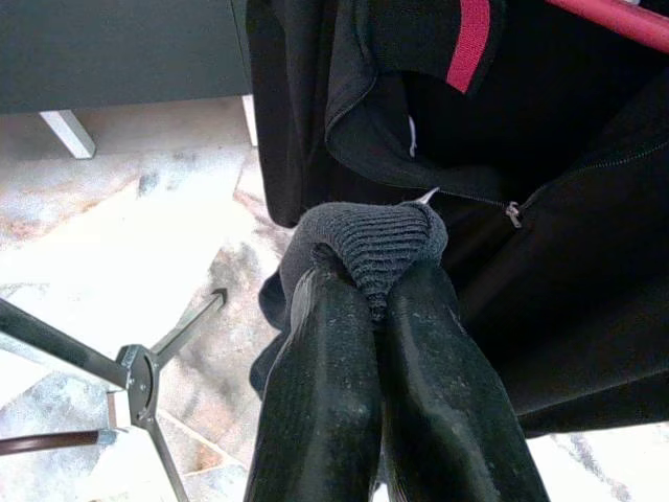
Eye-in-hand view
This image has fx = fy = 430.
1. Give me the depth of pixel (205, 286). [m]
About 0.835 meters
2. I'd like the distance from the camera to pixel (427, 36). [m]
About 0.182 meters
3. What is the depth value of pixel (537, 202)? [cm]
About 18.1 centimeters
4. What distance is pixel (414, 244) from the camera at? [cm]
About 7.9 centimeters
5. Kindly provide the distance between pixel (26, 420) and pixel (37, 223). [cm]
About 41.3 centimeters
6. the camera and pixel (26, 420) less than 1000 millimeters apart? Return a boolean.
True
